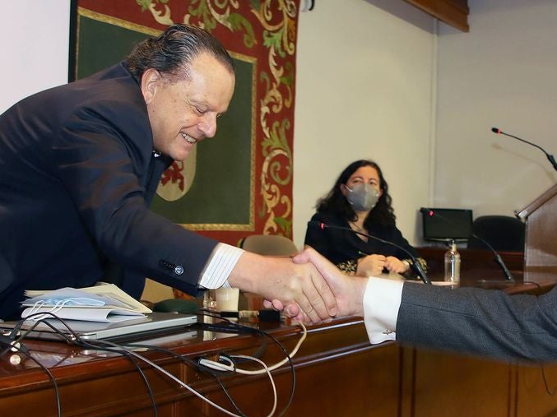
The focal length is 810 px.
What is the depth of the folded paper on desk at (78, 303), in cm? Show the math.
Endpoints: (22, 311), (152, 311)
Physical size ≈ 26.9 cm
Size in pixels = 152 − 22 = 130 px
Depth = focal length × physical size ÷ size in pixels = 810 × 26.9 ÷ 130 = 167.6 cm
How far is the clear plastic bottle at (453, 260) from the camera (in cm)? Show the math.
Endpoints: (452, 240), (452, 285)
Physical size ≈ 20.7 cm
Size in pixels = 285 − 240 = 45 px
Depth = focal length × physical size ÷ size in pixels = 810 × 20.7 ÷ 45 = 372.6 cm
